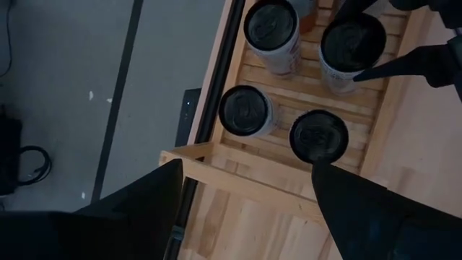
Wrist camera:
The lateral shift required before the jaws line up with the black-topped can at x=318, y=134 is 7 centimetres to the right.
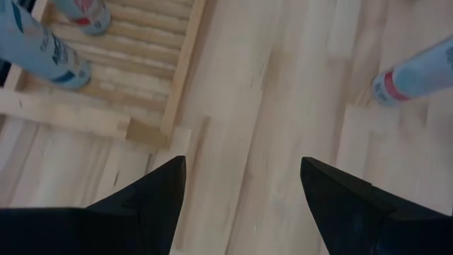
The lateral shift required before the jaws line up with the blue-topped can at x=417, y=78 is 24 centimetres to the right.
